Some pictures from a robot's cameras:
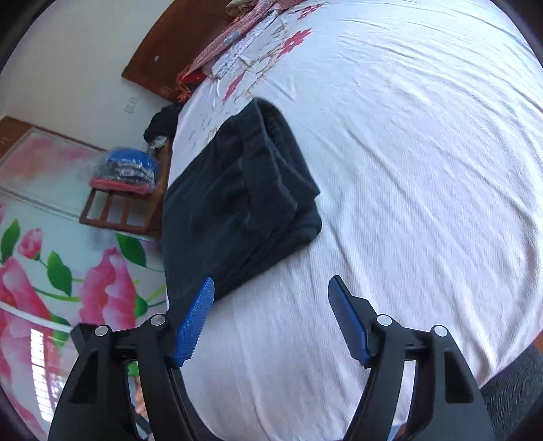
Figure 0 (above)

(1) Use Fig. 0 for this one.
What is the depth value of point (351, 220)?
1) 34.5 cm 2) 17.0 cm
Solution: 2
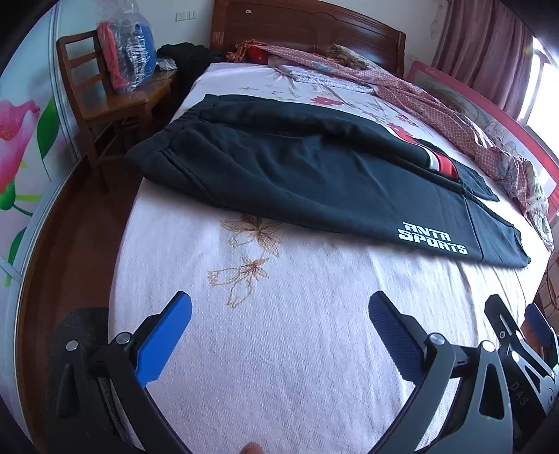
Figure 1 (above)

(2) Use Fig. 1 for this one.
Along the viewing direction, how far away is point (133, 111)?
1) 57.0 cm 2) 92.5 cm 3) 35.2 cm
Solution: 1
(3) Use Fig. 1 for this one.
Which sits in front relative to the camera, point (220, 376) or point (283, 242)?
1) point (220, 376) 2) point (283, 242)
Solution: 1
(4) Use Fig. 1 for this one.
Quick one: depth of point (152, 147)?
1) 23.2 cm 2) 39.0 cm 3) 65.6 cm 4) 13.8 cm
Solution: 1
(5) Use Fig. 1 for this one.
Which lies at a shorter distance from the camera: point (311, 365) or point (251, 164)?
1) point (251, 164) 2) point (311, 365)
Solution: 2
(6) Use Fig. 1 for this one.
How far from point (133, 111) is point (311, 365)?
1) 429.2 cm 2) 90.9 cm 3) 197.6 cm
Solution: 2
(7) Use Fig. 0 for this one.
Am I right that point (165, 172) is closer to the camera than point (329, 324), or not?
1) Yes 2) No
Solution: 2
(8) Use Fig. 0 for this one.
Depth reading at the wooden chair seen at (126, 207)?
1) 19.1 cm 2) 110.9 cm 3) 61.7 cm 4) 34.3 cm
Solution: 2
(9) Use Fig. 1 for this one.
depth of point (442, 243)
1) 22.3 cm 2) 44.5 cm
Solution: 1
